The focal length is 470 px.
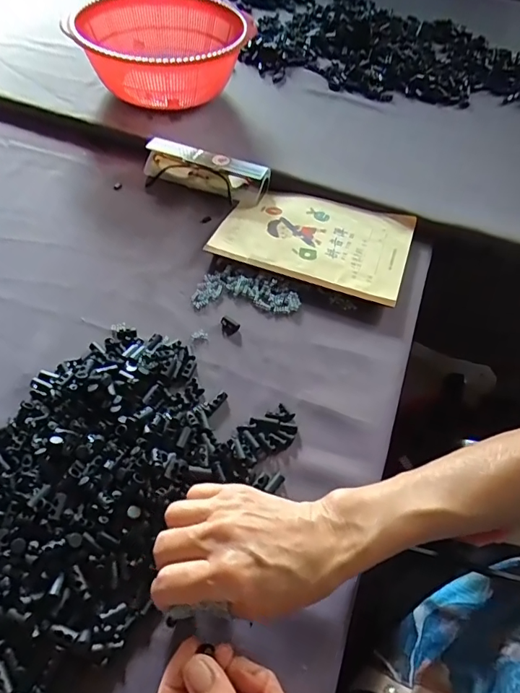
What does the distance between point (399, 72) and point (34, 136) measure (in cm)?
56.9

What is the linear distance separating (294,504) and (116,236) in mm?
365

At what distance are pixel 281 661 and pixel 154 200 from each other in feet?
1.61

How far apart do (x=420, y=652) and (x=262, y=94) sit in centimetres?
76.3

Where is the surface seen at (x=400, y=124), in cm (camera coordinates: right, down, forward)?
(21.9, -34.6, 73.4)

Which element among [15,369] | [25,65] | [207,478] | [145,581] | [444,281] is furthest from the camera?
[25,65]

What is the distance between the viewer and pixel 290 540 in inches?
11.08

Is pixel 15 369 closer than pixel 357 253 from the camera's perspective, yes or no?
Yes

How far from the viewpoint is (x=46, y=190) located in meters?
0.57

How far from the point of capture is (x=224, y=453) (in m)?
0.37

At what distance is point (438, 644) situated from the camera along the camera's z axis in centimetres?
31.9

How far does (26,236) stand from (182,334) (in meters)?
0.23

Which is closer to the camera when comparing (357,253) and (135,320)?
(135,320)

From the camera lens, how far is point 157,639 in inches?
12.08

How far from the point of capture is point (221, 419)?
402mm

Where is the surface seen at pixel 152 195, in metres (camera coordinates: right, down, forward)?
(-0.133, -0.187, 0.584)

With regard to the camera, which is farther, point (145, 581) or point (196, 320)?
point (196, 320)

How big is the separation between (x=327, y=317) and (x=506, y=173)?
0.52 m

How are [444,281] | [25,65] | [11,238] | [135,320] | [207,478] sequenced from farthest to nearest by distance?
[25,65], [444,281], [11,238], [135,320], [207,478]

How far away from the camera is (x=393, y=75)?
762 mm

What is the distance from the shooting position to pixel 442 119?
2.403 ft

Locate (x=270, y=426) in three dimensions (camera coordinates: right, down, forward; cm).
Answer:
(0.9, 6.8, 39.8)

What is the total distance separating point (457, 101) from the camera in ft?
2.45
